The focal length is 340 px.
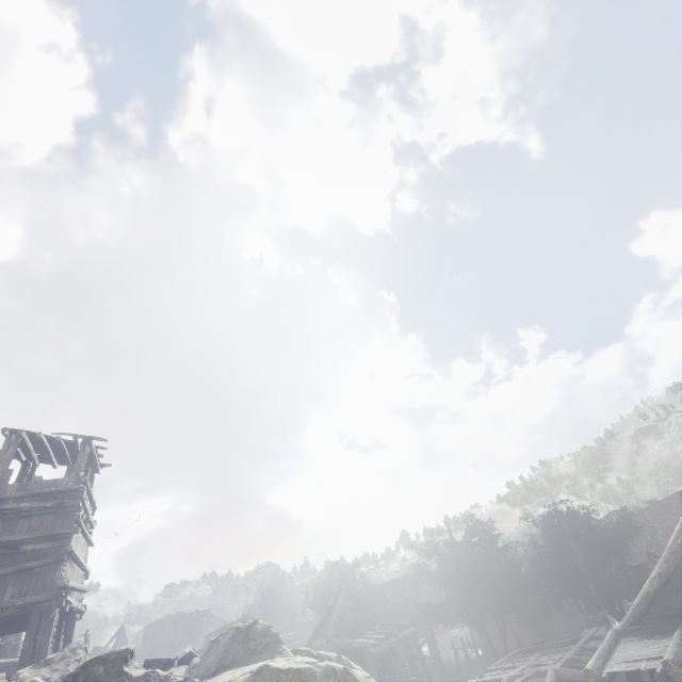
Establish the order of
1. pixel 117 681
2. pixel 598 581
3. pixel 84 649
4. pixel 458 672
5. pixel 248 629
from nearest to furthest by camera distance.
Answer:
pixel 117 681 < pixel 248 629 < pixel 84 649 < pixel 598 581 < pixel 458 672

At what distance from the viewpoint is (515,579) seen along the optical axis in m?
30.8

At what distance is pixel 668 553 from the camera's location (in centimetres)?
1019

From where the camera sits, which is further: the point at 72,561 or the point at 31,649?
the point at 72,561

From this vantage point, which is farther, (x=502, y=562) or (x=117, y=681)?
(x=502, y=562)

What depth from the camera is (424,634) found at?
39.4m

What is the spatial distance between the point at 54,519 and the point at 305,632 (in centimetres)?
4807

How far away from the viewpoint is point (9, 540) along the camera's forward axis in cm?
1125

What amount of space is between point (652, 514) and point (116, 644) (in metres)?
87.9

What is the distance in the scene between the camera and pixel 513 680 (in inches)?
654

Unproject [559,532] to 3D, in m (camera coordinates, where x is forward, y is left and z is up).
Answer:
(27.94, -17.94, -15.67)

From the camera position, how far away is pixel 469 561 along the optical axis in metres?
32.3

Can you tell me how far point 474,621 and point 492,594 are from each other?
2.78 metres

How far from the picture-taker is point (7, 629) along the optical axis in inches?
467

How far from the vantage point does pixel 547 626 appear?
1330 inches

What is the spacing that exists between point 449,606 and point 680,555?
27210 millimetres

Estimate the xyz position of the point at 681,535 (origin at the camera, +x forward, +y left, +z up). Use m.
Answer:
(9.97, -9.95, -5.69)

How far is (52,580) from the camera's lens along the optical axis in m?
11.0

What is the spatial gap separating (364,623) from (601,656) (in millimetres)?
22374

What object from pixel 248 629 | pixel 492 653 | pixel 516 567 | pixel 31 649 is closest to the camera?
pixel 248 629

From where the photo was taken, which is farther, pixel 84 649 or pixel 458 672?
pixel 458 672

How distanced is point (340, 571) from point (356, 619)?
14789mm

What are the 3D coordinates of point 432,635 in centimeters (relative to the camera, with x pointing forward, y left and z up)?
(3562, -952, -3078)
